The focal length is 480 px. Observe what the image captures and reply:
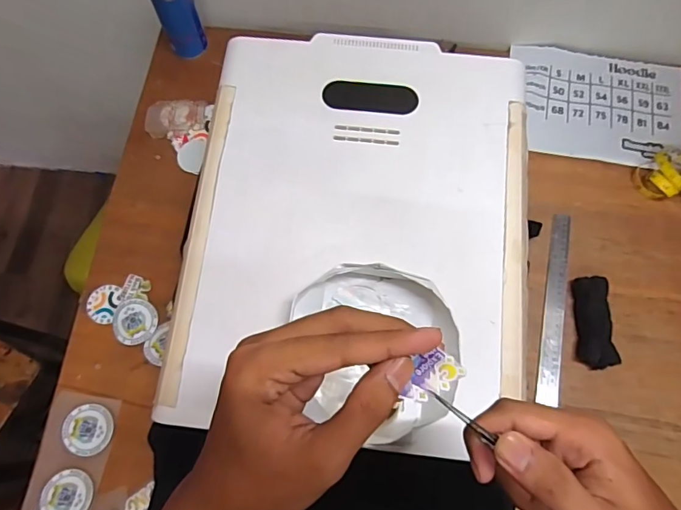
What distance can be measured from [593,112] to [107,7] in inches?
62.41

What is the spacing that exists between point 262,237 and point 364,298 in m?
0.145

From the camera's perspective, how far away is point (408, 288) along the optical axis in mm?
541

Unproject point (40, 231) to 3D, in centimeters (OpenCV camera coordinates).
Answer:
(-103.1, -8.0, 161.1)

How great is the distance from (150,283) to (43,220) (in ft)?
3.839

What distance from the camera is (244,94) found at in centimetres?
62.5

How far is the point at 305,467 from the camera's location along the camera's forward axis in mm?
222

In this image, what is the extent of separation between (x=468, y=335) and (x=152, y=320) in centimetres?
45.2

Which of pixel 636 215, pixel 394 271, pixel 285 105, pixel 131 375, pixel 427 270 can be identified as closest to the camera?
pixel 394 271

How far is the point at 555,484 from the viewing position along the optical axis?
23.4cm

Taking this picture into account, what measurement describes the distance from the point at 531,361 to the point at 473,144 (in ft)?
1.077

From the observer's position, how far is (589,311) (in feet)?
2.264

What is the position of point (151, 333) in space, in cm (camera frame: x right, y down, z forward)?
(-27.8, 11.6, 69.4)

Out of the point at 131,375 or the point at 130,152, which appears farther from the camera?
the point at 130,152

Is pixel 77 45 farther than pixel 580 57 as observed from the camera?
Yes

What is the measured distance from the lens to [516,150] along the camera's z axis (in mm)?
601

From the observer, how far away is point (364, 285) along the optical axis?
0.544 meters

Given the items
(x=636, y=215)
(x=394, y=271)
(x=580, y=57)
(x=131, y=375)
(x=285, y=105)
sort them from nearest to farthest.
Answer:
(x=394, y=271), (x=285, y=105), (x=131, y=375), (x=636, y=215), (x=580, y=57)

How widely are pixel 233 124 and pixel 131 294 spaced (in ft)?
1.005

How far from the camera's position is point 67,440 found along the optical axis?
64.4cm

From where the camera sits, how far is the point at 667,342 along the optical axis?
0.706 metres

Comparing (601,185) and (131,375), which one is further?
(601,185)

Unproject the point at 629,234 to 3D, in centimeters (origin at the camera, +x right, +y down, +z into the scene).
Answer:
(44.6, -3.2, 74.8)
